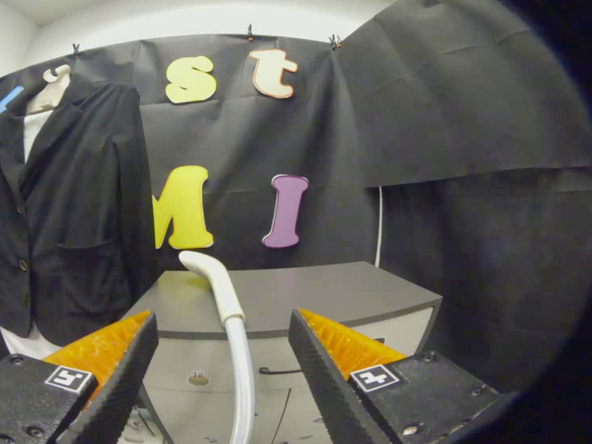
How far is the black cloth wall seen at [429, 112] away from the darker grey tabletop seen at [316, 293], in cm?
around 67.2 centimetres
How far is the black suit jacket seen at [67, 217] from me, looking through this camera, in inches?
around 12.6 inches
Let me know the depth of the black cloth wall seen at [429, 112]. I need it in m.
around 0.661 metres
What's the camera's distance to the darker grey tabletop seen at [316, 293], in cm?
around 46.2 centimetres
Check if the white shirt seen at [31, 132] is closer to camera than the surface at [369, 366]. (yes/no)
no
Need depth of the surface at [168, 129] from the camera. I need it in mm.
around 797 millimetres
